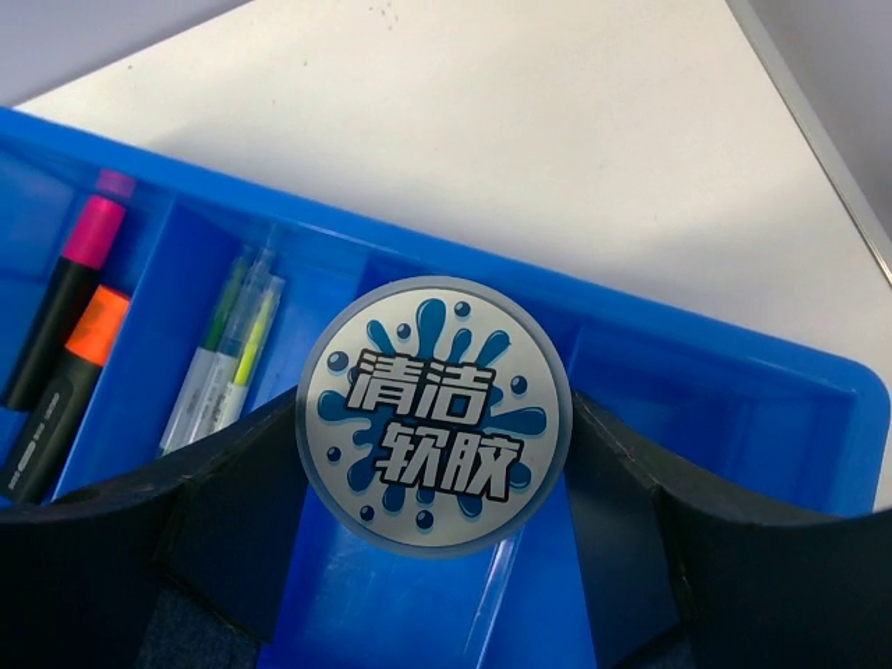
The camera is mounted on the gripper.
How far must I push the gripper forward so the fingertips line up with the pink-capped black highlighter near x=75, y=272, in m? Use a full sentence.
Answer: In the gripper's forward direction, the gap from the tips to the pink-capped black highlighter near x=75, y=272 measures 0.099 m.
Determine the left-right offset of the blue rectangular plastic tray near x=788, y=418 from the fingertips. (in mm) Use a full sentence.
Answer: The sideways correction needed to align the end effector with the blue rectangular plastic tray near x=788, y=418 is 124 mm to the right.
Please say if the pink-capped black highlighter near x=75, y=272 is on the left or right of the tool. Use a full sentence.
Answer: From the hand's current position, the pink-capped black highlighter near x=75, y=272 is to the left.
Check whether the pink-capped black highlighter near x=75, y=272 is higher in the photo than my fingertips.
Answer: Yes.
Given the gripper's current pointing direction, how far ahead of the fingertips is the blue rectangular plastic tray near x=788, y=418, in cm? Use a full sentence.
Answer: The gripper's remaining advance to be level with the blue rectangular plastic tray near x=788, y=418 is 2.0 cm.
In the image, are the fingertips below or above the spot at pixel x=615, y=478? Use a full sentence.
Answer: In the image, the fingertips are above the spot at pixel x=615, y=478.
